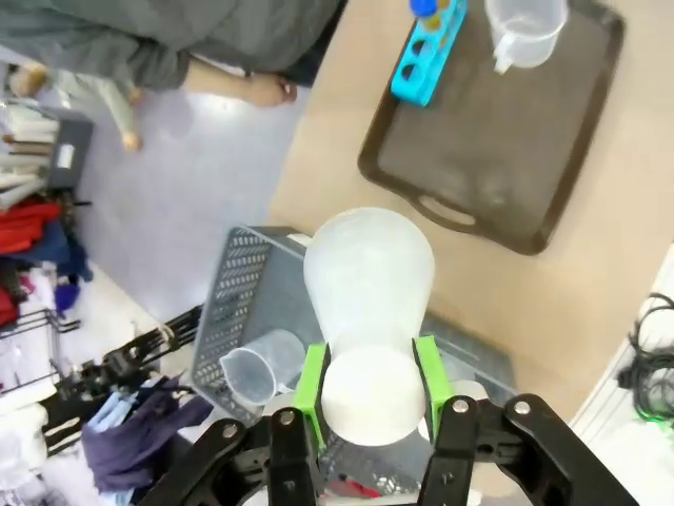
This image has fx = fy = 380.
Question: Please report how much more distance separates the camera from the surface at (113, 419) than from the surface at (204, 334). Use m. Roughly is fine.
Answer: 0.8 meters

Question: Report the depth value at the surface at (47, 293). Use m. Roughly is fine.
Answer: 2.3 meters

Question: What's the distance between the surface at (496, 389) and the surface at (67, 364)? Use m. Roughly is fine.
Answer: 3.6 meters

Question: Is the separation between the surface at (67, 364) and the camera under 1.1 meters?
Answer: No

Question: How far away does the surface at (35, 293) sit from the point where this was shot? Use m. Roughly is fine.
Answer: 2.3 meters

